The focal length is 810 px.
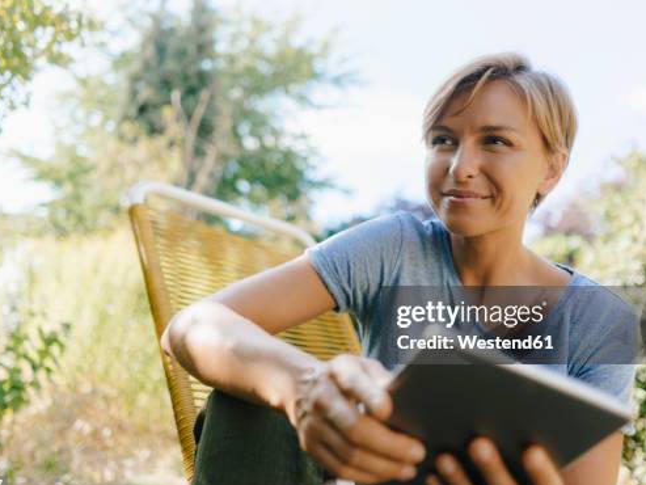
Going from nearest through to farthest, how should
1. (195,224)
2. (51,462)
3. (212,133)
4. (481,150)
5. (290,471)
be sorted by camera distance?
(290,471) < (481,150) < (195,224) < (51,462) < (212,133)

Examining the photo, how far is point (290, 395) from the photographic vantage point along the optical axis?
111cm

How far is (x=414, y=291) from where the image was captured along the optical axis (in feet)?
5.76

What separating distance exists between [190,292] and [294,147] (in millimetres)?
20340

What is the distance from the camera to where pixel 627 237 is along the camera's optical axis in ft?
15.0

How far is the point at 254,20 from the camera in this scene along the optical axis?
74.1 ft

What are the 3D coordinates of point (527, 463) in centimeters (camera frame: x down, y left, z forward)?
(29, -27, 105)

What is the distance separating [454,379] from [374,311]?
0.89 meters

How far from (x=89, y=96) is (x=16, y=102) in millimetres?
19568

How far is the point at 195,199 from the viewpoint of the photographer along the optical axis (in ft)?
8.48

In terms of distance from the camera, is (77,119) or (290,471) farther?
(77,119)

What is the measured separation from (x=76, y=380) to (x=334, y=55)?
63.9ft

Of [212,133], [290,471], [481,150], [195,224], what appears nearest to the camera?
[290,471]

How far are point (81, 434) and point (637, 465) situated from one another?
10.1 ft

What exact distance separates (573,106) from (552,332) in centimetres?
50

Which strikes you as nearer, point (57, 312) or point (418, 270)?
point (418, 270)

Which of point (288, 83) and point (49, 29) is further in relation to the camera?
point (288, 83)

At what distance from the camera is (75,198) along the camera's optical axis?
65.6 feet

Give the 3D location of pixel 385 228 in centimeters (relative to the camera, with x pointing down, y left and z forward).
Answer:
(-3, -14, 177)

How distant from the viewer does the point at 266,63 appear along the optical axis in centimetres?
2248

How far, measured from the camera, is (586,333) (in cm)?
166

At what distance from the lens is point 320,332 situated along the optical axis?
275 cm

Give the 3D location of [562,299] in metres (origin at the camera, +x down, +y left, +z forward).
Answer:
(0.12, -0.51, 1.73)
